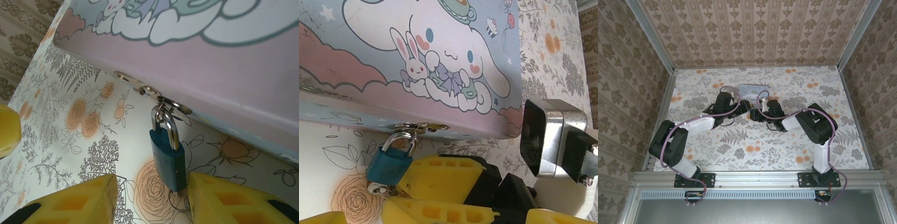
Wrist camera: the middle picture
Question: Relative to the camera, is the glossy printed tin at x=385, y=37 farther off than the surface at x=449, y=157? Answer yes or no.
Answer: no

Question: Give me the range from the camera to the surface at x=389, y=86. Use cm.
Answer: 12.6 centimetres

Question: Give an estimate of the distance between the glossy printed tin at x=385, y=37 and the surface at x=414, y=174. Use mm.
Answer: 99 millimetres

